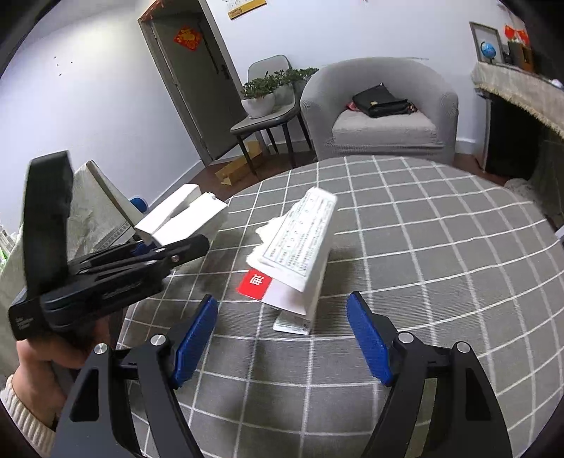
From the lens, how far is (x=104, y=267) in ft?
0.339

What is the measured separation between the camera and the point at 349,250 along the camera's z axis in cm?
17.5

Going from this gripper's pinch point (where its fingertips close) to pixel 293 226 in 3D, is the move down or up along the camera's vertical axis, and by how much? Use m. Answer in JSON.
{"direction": "up", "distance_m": 0.043}

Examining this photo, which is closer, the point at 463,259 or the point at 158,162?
the point at 463,259

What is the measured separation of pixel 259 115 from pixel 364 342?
140.1 cm

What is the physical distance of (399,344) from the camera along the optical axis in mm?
67

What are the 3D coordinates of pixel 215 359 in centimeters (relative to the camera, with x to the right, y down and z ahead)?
(-4.9, 9.1, 13.8)

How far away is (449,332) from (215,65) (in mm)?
2992

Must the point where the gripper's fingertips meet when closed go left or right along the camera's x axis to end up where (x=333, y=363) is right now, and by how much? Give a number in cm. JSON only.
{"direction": "right", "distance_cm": 3.1}

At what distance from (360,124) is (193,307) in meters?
0.958

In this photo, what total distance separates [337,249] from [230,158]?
2231 mm

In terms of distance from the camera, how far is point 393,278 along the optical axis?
142 mm

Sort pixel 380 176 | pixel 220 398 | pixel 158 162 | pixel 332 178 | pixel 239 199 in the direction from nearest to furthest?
1. pixel 220 398
2. pixel 380 176
3. pixel 332 178
4. pixel 239 199
5. pixel 158 162

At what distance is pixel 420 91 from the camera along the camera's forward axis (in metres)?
0.681

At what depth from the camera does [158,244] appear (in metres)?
0.155

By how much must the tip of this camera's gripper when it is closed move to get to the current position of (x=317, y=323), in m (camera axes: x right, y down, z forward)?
(0.024, 0.022, 0.009)

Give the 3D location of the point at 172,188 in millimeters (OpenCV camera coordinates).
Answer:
(-1094, -499, 1945)

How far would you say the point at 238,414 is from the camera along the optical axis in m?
0.104

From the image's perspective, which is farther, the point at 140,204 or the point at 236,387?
the point at 140,204

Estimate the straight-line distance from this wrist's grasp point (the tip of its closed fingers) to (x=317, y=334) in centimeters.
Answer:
3.6

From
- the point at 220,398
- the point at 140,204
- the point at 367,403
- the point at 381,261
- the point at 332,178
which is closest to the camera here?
the point at 367,403

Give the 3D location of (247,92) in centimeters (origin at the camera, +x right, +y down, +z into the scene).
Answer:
(-20.1, -85.9, 105.5)

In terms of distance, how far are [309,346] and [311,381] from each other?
0.024m

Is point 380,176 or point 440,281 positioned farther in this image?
point 380,176

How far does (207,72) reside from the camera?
1872 millimetres

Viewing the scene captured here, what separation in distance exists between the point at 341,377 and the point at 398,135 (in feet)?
3.053

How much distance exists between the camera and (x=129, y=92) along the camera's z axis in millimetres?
1264
